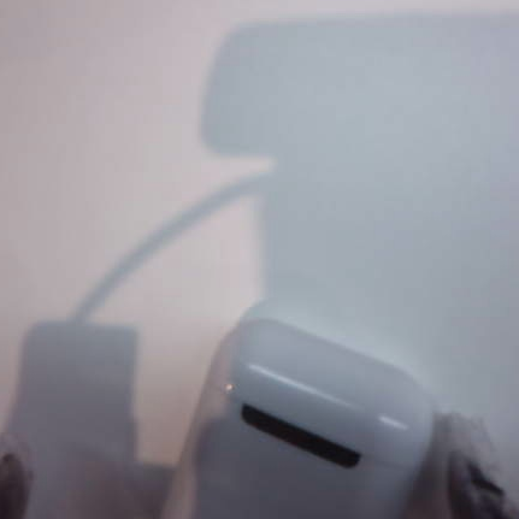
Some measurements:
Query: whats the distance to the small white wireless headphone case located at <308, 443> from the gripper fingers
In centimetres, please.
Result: 1.4
